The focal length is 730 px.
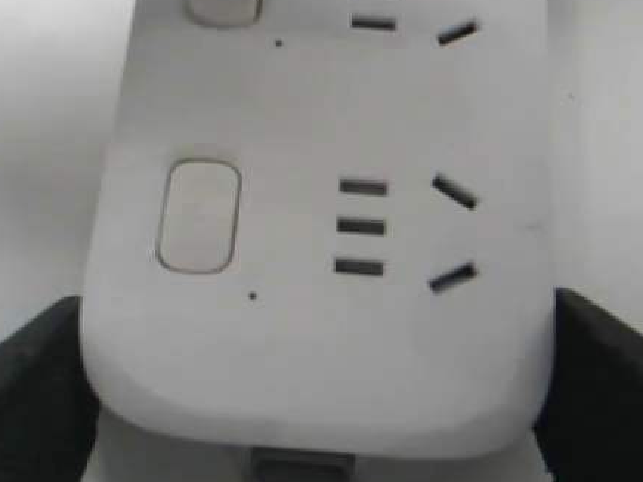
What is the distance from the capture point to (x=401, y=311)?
3.95 inches

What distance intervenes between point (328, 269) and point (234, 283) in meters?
0.013

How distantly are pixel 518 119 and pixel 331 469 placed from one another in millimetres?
61

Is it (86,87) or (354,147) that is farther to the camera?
(86,87)

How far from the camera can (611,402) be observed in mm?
95

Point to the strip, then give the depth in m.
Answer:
[314,346], 0.099 m

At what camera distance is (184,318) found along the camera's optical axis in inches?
3.89

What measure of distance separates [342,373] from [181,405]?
2.1 centimetres

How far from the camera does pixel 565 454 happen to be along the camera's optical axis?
0.355 feet

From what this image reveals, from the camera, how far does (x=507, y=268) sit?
10.3cm

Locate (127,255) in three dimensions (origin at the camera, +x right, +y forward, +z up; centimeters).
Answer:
(-2.7, 10.1, -0.2)

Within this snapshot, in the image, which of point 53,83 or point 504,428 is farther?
point 53,83

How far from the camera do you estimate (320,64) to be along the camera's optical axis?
0.355ft

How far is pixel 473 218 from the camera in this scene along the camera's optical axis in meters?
0.104

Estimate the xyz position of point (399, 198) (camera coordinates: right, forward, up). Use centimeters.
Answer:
(1.1, 10.4, 0.6)

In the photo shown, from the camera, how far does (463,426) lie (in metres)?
0.098

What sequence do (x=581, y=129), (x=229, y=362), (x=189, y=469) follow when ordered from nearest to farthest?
(x=229, y=362), (x=189, y=469), (x=581, y=129)

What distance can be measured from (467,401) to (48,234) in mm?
82
